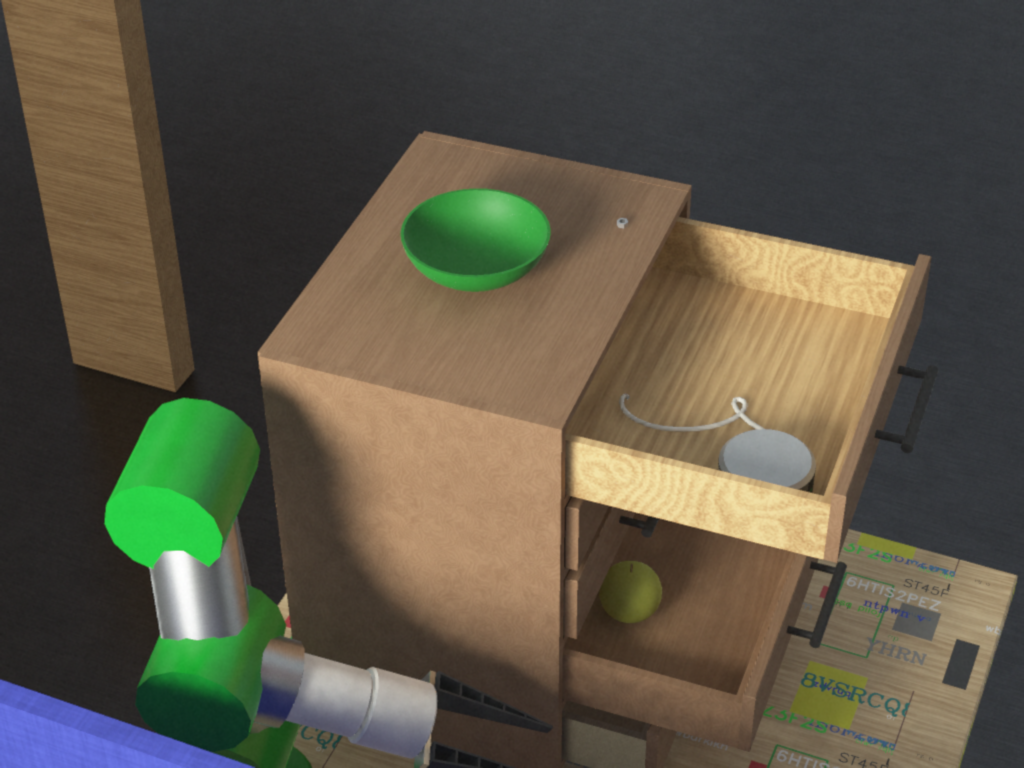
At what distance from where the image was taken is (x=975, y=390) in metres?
3.508

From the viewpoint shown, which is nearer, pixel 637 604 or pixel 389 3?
pixel 637 604

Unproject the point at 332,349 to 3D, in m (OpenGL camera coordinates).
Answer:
(-0.161, 0.031, -1.765)

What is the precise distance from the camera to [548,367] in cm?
174.3

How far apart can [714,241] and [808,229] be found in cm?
197.1

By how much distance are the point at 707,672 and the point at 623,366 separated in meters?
0.323

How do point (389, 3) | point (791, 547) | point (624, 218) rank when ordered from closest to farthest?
point (791, 547), point (624, 218), point (389, 3)

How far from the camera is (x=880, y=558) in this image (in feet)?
7.282

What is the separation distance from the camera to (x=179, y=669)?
1641 mm

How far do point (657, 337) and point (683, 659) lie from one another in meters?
0.326

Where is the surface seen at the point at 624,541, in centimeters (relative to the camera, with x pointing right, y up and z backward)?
(11.9, -16.7, -209.4)

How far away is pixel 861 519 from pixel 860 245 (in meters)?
0.765

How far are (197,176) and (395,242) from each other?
7.330 ft

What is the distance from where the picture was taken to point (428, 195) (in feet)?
6.380

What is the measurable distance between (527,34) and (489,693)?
2742mm

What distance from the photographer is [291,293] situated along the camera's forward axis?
147.16 inches

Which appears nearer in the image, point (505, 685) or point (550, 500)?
point (550, 500)

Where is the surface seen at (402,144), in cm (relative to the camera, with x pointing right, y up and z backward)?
(-22.9, 50.0, -412.0)

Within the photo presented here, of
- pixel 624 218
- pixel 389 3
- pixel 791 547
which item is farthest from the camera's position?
pixel 389 3

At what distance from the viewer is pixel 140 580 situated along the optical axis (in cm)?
317.1

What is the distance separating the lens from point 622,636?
1.991 metres

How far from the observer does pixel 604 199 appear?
76.26 inches
